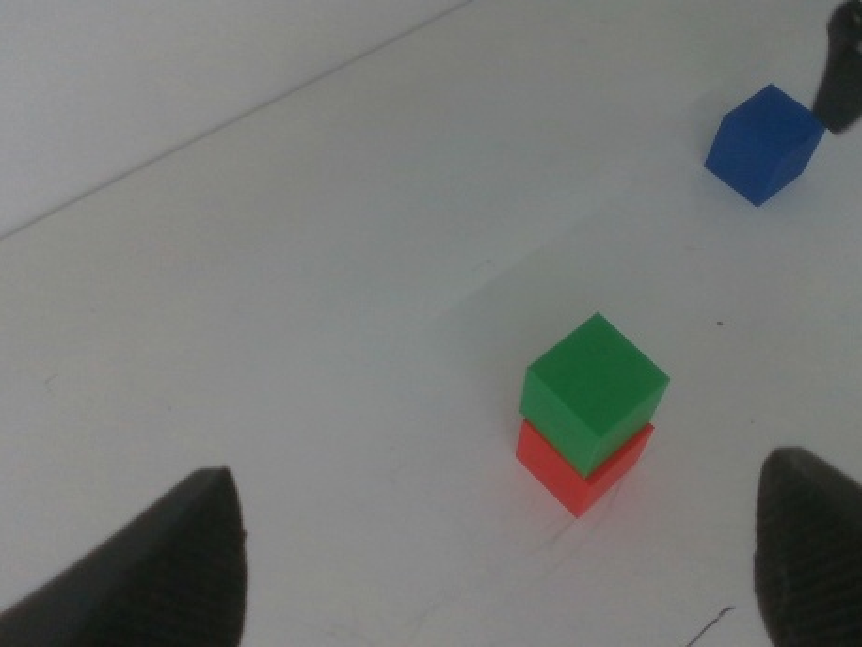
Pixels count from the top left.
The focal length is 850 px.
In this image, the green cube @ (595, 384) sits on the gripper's right.
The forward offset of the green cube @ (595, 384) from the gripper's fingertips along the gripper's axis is 26 cm.
